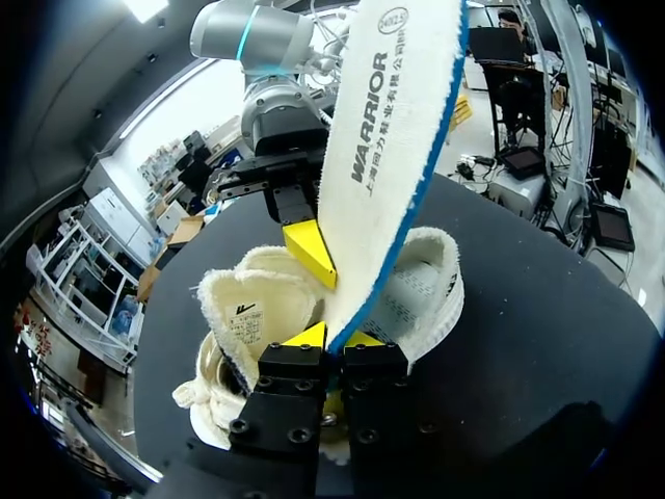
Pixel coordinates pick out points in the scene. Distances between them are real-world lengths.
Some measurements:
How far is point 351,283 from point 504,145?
1.960 metres
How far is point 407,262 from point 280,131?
0.149 metres
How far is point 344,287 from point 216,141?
4.709 metres
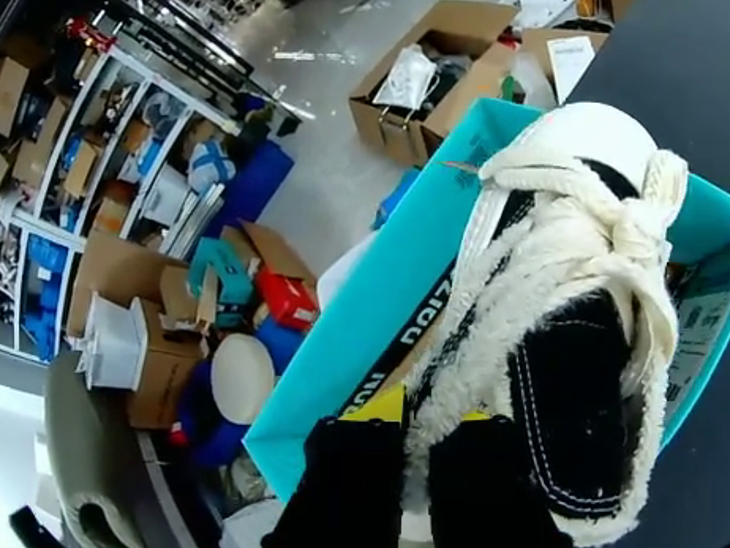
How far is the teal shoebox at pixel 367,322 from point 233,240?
1.433 metres
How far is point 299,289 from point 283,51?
2.850 metres
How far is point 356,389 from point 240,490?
1.512 metres
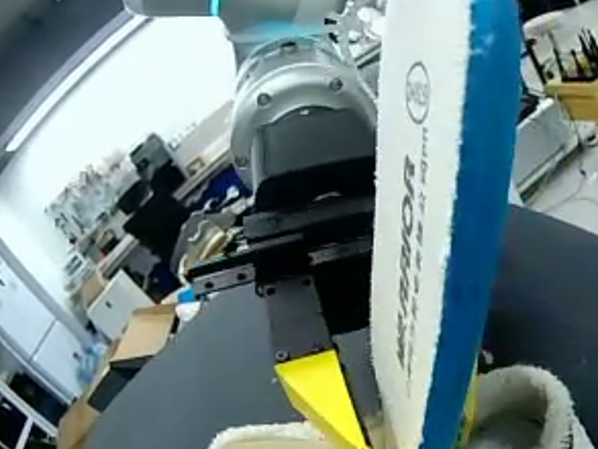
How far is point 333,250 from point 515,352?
0.119 metres
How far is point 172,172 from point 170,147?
0.379 metres
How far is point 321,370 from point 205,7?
0.259 metres
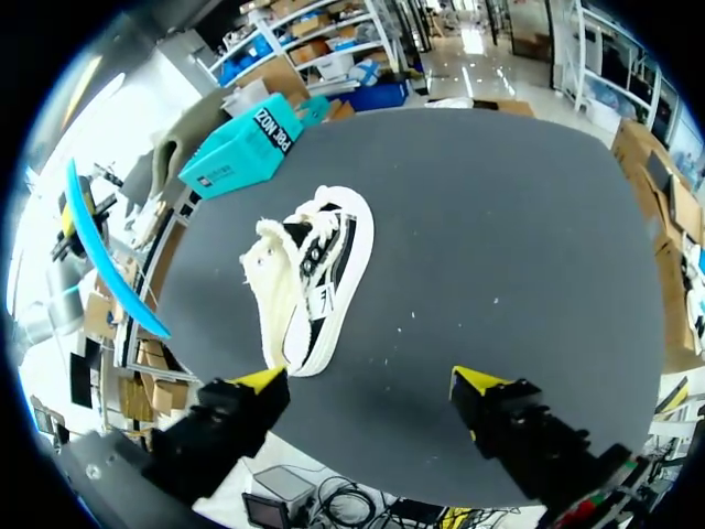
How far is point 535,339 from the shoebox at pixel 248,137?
0.624 metres
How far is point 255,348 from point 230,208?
0.400 metres
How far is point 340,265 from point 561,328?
0.287 metres
